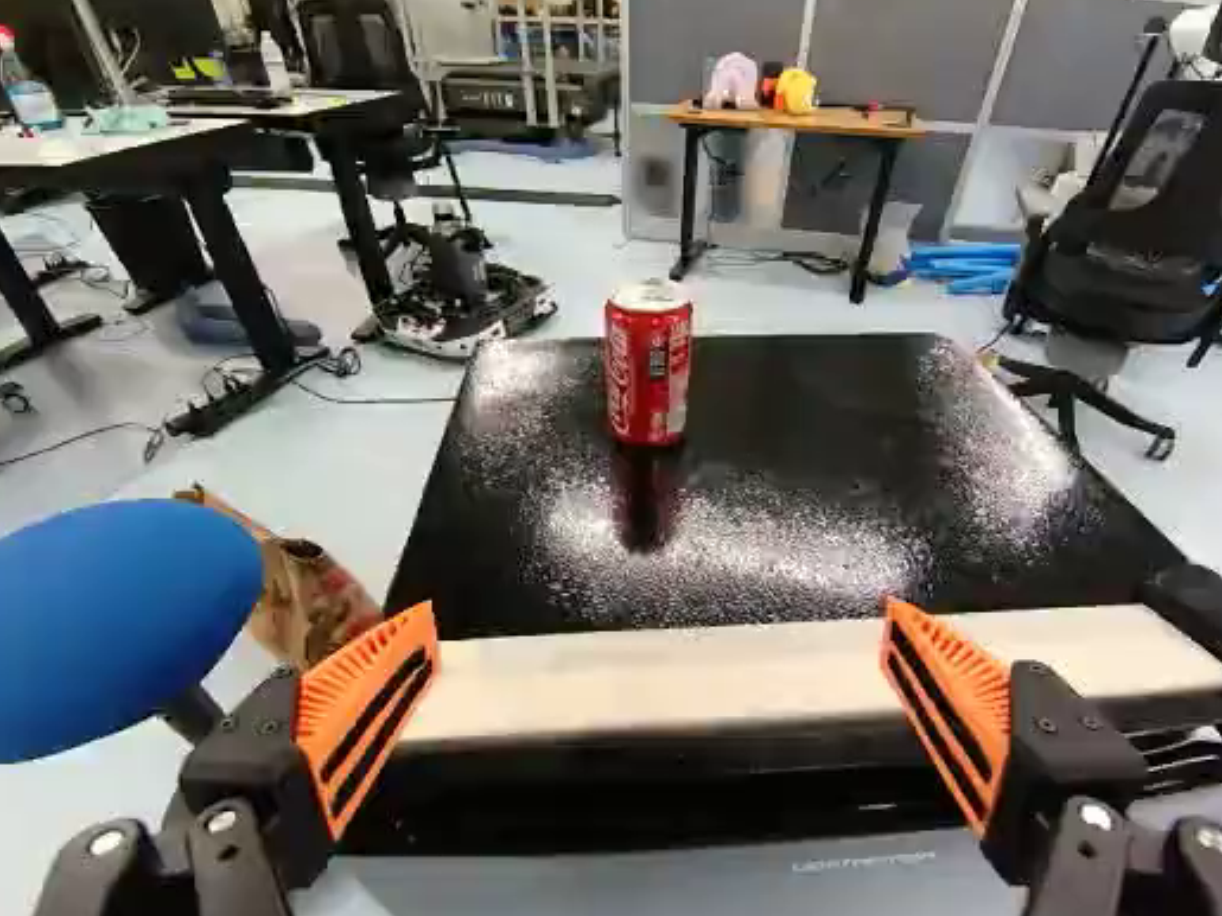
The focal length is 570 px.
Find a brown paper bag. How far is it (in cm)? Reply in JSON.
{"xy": [312, 611], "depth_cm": 104.0}
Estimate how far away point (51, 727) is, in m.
0.471
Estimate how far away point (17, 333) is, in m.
2.298
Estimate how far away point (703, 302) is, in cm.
260.5
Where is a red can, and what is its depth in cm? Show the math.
Pixel: (648, 316)
Edge pixels: (647, 283), (647, 444)
Apparent size = 444 - 283 = 161 px
Real size ≈ 10.7 cm
Distance = focal length * real size / apparent size = 570 * 10.7 / 161 = 37.9 cm
